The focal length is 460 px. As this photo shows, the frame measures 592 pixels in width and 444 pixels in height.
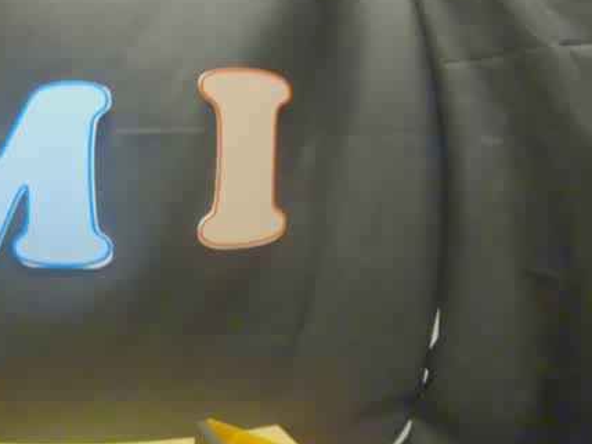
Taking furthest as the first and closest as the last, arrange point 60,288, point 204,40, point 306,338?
point 306,338 → point 204,40 → point 60,288

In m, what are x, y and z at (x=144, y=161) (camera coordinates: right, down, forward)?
(-0.215, -0.101, 0.606)

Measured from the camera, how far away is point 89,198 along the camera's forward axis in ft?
1.843

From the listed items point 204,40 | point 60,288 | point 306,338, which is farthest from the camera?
point 306,338

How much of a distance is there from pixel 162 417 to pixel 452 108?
793 mm

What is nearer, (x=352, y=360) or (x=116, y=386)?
(x=116, y=386)

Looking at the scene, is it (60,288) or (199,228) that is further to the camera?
(199,228)

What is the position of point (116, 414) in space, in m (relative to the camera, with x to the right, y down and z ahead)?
(-0.263, 0.362, 0.621)

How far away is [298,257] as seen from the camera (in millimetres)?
748

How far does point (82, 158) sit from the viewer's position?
55.2 cm

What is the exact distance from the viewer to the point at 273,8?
71.4cm

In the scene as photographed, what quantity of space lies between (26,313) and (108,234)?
0.182 m

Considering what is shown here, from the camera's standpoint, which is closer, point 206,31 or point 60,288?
point 60,288

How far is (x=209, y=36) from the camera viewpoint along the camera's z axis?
65.4cm

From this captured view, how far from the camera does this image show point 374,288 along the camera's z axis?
777 mm

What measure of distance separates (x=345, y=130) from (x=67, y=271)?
20.85 inches

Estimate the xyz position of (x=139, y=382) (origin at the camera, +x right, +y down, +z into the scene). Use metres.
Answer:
(-0.230, 0.293, 0.632)

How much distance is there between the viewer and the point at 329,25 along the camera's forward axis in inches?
30.52

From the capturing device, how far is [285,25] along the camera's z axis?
72.6 centimetres

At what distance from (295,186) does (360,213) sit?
12.9 cm

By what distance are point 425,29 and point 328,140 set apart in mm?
360

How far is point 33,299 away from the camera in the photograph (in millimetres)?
539

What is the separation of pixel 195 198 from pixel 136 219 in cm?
9.7
